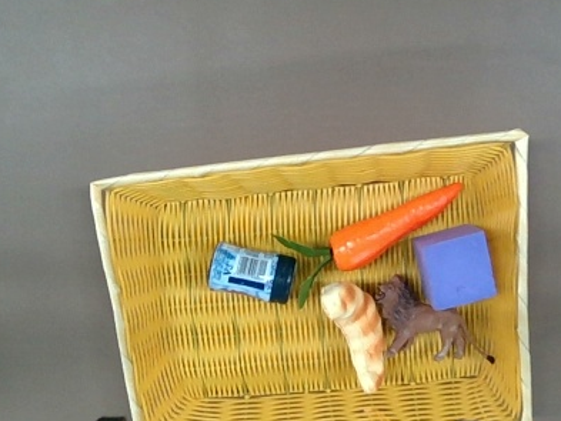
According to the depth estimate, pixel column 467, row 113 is 52.6 cm from the camera.
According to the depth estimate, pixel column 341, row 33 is 53.0 cm from the camera.
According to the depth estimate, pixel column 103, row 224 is 51.1 cm from the camera.
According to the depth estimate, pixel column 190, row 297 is 57.4 cm from the camera.
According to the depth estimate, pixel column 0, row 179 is 58.3 cm from the camera.
